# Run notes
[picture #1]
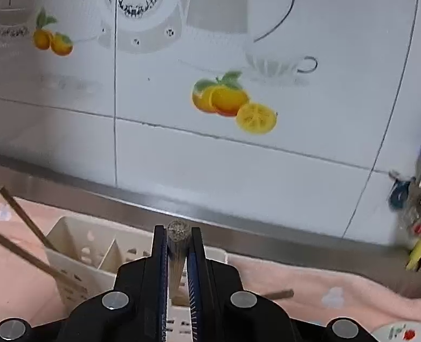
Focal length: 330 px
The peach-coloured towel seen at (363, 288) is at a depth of 41.6 cm.
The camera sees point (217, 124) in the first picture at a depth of 38.4 cm.
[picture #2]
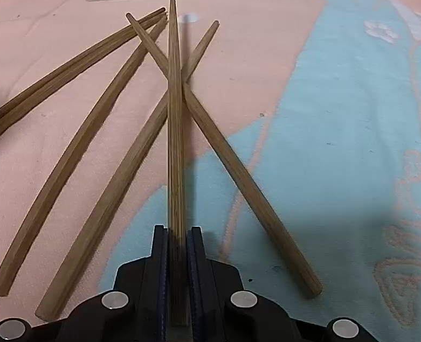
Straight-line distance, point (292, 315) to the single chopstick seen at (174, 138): 9.7 cm.
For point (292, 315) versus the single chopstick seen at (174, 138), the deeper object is the single chopstick seen at (174, 138).
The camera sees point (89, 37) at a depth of 25.0 cm.
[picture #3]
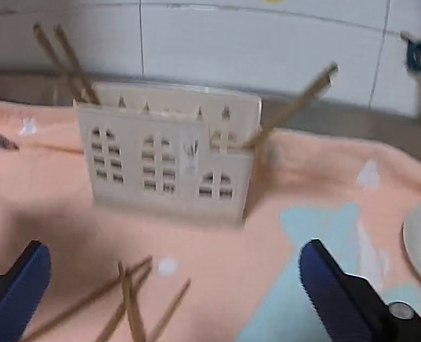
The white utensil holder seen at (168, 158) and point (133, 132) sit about 4.5 cm from each other.
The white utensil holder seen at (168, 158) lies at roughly 33.6 cm from the camera.
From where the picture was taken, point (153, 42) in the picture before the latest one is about 22.5 cm away.
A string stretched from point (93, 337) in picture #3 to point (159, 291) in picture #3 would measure 8.1 cm.
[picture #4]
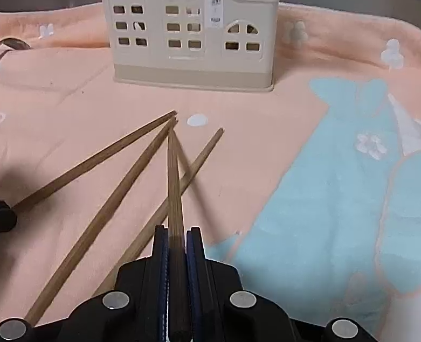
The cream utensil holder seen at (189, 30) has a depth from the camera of 32.0 cm.
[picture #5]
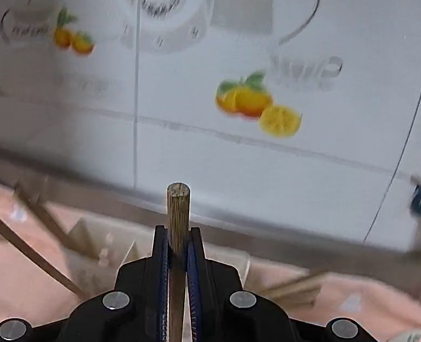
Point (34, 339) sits 6.4 cm from the camera.
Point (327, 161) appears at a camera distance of 37.4 cm.
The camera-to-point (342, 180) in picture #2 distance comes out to 14.8 cm.
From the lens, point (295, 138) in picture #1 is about 37.5 cm away.
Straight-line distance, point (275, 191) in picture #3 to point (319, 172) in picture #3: 6.9 cm.
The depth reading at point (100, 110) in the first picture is 40.6 cm.
